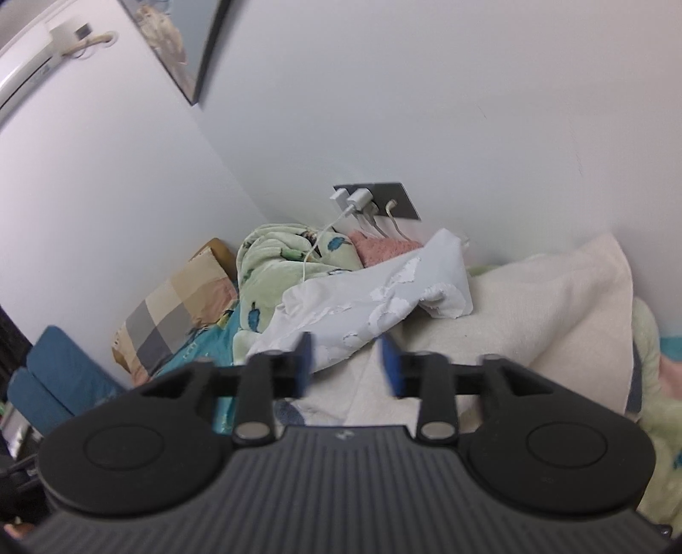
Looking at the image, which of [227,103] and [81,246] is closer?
[227,103]

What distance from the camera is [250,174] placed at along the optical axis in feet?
4.280

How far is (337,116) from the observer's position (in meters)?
0.561

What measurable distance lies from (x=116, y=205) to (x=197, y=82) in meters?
0.815

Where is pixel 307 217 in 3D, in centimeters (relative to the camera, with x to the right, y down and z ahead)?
(-14.2, -17.2, 114.8)

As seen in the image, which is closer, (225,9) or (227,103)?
(225,9)

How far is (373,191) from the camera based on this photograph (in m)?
0.654

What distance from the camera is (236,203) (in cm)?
159.5

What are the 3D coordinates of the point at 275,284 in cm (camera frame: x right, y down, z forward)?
(-14.1, 3.9, 62.0)

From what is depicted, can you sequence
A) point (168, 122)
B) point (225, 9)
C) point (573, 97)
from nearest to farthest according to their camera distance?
point (573, 97)
point (225, 9)
point (168, 122)

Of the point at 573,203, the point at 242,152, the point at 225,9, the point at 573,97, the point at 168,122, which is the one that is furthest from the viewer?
the point at 168,122

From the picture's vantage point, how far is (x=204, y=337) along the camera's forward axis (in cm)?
110.0

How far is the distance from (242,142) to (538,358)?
3.721 ft

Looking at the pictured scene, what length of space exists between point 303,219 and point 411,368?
3.673ft

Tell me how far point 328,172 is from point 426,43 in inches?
18.63

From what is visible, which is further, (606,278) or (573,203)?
(573,203)

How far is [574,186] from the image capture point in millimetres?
291

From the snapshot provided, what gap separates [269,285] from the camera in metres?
0.627

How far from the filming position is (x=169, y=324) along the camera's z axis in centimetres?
121.6

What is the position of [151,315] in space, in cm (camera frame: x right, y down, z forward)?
(-89.0, 23.0, 124.4)

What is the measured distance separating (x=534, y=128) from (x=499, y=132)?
0.168 feet

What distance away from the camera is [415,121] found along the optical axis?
42.8cm

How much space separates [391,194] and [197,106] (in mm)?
1090
